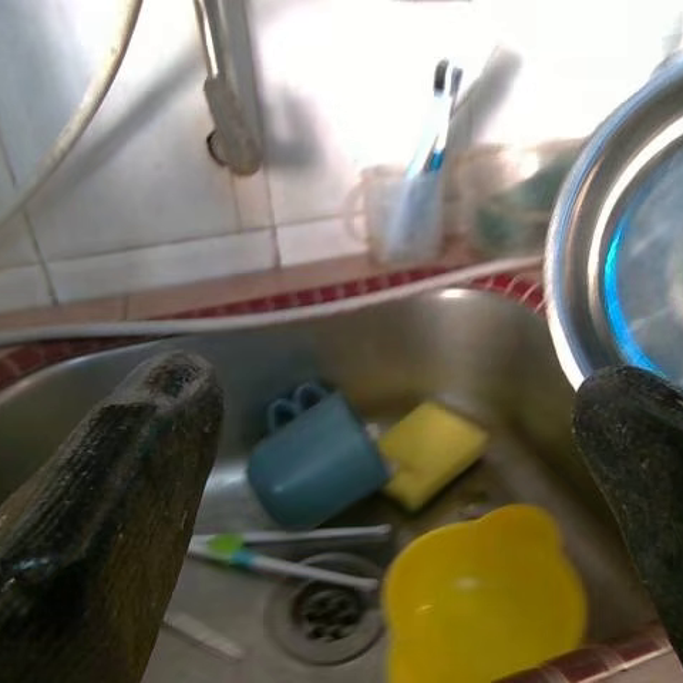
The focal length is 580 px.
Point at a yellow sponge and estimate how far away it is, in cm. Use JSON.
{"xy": [433, 453], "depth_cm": 47.8}
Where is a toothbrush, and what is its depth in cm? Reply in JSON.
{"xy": [305, 569], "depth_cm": 40.4}
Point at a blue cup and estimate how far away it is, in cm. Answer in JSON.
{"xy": [309, 456], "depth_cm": 41.4}
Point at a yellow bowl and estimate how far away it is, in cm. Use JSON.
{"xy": [483, 605], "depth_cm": 33.0}
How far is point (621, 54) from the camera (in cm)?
45.4
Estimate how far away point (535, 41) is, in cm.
51.2
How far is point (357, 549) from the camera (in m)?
0.425
